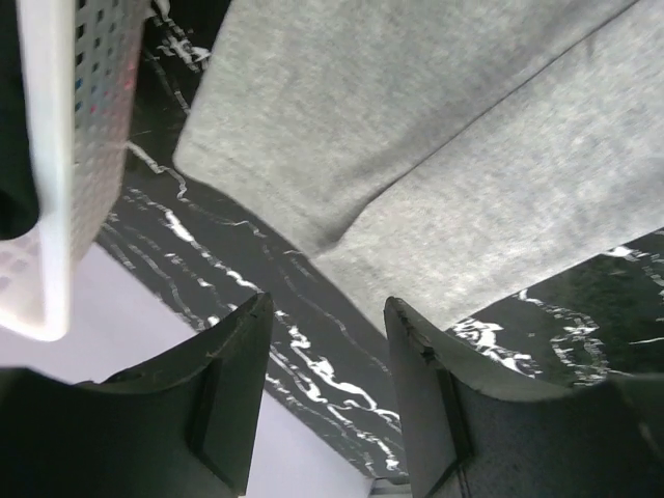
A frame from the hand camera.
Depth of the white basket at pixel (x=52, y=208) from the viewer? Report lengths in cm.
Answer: The depth is 14.5 cm.
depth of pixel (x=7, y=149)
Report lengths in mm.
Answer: 129 mm, roughly.
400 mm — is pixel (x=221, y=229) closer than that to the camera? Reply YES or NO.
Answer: YES
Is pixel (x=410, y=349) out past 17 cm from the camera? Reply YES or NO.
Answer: NO
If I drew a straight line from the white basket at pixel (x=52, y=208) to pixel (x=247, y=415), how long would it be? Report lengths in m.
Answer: ~0.105 m
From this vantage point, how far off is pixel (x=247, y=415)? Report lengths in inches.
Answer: 4.3 in from the camera.
